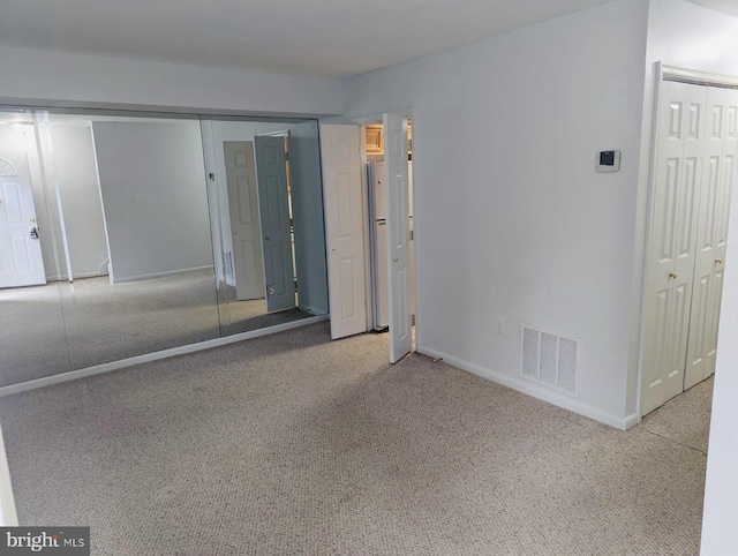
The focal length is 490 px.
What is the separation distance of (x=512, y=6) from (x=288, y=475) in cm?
287

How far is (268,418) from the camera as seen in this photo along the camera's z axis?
332cm

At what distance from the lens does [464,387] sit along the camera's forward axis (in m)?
3.68

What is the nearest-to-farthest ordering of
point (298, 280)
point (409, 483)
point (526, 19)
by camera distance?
point (409, 483), point (526, 19), point (298, 280)

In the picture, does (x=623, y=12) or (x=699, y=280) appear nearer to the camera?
(x=623, y=12)

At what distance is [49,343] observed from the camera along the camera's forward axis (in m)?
4.05

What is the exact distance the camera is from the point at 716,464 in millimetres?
1097

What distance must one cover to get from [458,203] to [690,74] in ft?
5.35

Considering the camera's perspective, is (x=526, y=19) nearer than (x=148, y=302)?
Yes

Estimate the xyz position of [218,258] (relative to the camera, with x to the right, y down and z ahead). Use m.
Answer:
(-1.44, -0.18, 4.71)

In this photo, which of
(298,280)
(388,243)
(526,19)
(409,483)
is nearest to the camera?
(409,483)

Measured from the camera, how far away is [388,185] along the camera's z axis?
393cm

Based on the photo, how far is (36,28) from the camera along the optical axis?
9.53ft

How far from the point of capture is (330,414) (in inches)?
131

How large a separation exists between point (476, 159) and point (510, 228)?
0.58 metres

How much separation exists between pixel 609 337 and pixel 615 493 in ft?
3.08

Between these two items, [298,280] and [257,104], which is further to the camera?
[298,280]

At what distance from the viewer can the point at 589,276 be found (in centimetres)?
305

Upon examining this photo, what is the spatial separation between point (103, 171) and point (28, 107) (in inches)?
26.1

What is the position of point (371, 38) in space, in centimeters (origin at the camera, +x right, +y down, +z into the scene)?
(2, -162, 335)

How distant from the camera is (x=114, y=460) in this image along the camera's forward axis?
285 centimetres

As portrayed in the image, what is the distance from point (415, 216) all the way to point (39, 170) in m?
3.01

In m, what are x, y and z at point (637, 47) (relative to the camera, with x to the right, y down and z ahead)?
(1.44, -1.24, 2.65)
